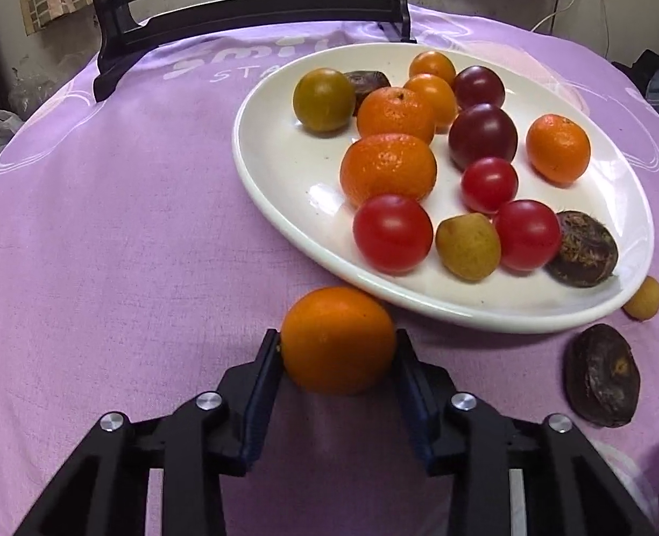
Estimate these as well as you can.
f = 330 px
Operator: What's the length of the vector from the spot at column 227, row 67 to the loose orange at column 338, row 339 in centimetres? Roughly is fine.
Robot: 28
Operator: Where in the image do you see a dark brown fruit, and how far from the camera (in centimetres)?
Robot: column 600, row 374, 9 cm
Operator: Where in the image do you see the white oval plate, and how far from the camera (in centimetres)?
Robot: column 282, row 155, 17 cm
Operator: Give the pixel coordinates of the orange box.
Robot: Not in this picture.
